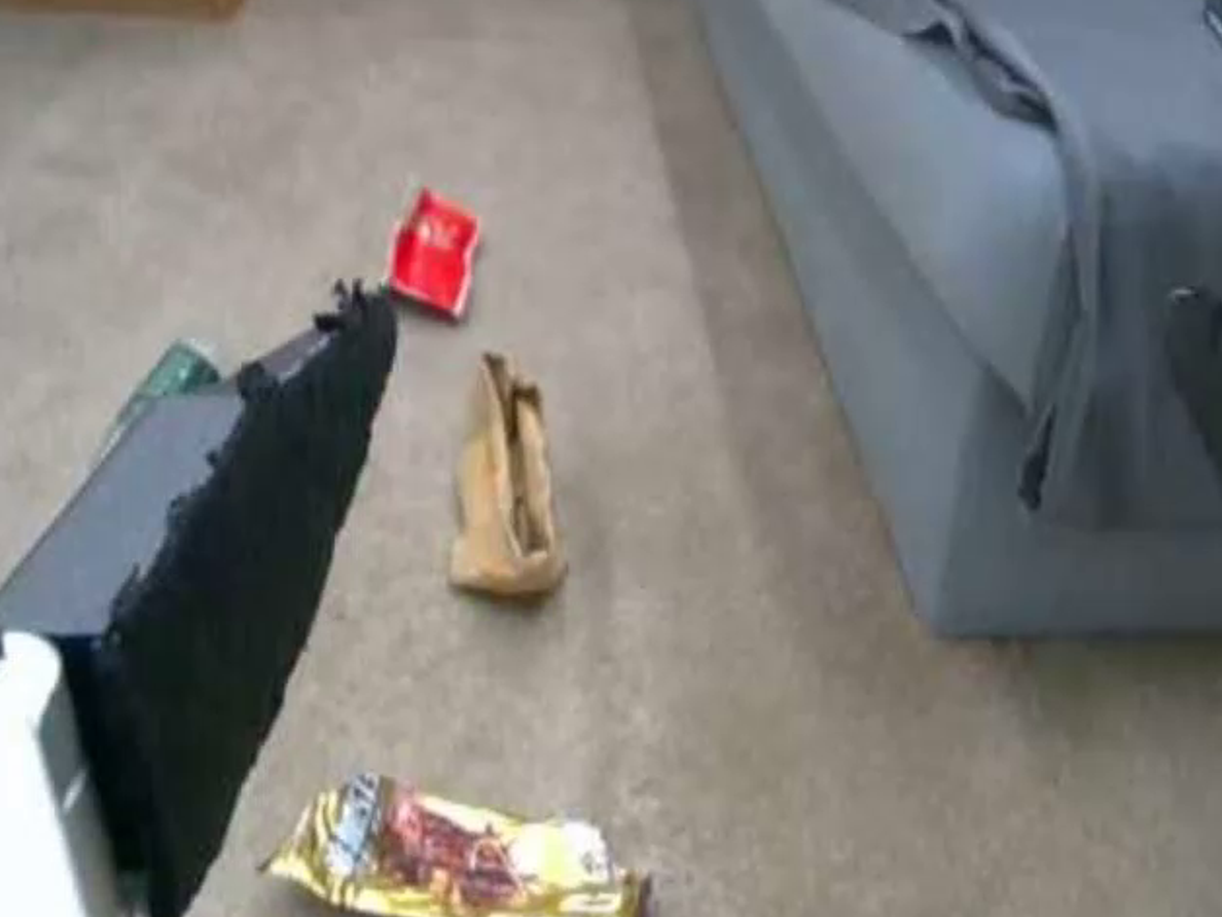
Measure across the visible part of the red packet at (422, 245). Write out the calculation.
Actual size ≈ 8.1 cm
Edges: (396, 234), (472, 268)
Apparent size = √((472 - 396)² + (268 - 234)²) = 83 px
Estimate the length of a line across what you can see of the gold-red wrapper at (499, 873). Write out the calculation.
Actual size ≈ 18.9 cm
Edges: (296, 828), (643, 906)
Apparent size = √((643 - 296)² + (906 - 828)²) = 356 px
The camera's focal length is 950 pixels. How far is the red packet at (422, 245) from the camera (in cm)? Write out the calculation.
Distance from the camera = focal length × actual size / apparent size = 950 × 8.1 / 83 = 92.7 cm
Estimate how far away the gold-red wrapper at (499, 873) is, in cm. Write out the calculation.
Distance from the camera = focal length × actual size / apparent size = 950 × 18.9 / 356 = 50.4 cm
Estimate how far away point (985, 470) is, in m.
0.627
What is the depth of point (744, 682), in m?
0.645
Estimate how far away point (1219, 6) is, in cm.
72.8
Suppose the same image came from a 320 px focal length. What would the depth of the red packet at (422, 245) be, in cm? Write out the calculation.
Distance from the camera = focal length × actual size / apparent size = 320 × 8.1 / 83 = 31.2 cm
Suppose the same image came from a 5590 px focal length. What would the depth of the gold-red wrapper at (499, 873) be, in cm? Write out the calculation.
Distance from the camera = focal length × actual size / apparent size = 5590 × 18.9 / 356 = 296.8 cm
